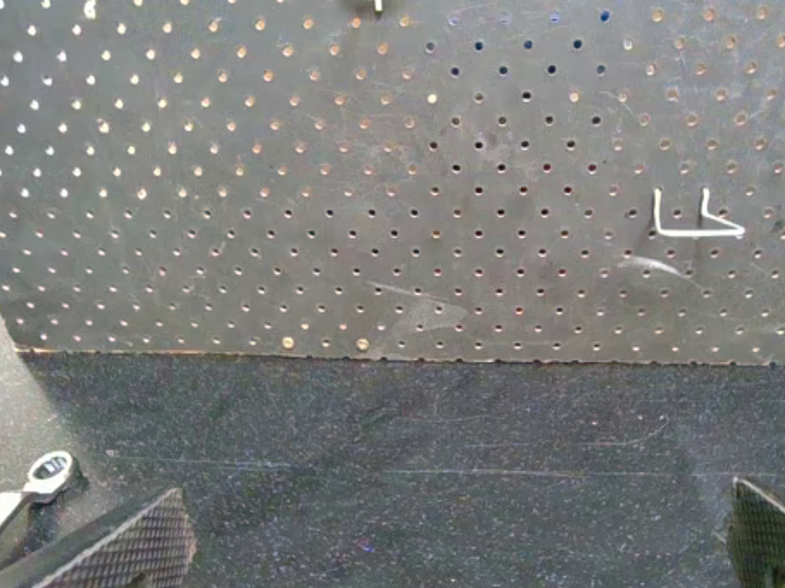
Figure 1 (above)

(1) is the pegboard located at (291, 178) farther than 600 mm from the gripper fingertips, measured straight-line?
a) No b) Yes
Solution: a
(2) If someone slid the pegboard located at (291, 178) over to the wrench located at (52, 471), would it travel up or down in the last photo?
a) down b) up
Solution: a
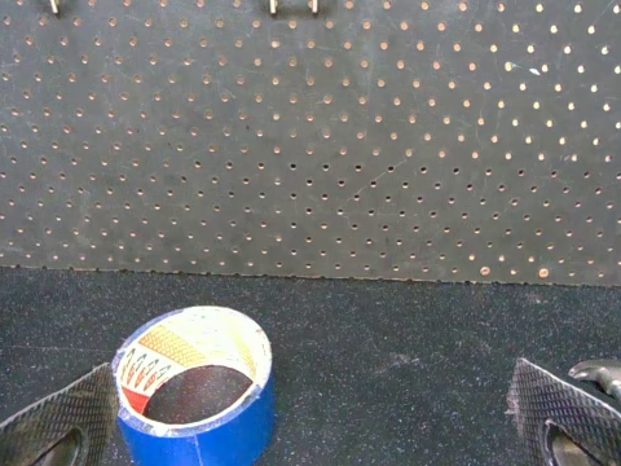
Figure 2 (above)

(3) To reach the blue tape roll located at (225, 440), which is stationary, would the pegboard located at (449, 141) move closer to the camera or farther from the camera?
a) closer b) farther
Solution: a
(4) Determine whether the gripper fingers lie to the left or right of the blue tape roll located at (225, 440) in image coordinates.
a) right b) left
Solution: a
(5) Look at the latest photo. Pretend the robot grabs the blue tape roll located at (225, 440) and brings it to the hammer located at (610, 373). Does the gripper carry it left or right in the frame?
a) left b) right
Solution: b
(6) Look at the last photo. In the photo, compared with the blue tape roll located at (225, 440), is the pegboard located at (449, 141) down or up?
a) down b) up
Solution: b
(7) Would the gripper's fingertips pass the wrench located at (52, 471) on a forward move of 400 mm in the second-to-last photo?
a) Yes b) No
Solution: a
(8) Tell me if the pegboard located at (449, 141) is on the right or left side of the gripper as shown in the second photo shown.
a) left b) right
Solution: b
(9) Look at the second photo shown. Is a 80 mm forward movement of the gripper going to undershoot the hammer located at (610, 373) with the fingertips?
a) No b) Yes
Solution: b
